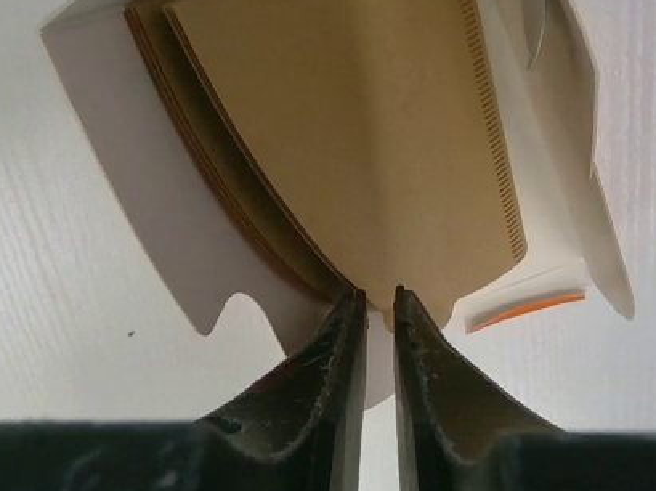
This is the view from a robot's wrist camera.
Measured against the claw, the orange-and-white cardboard box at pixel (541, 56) lies right.
Looking down the gripper's axis, the fingertips are behind the orange-and-white cardboard box by 86 mm.
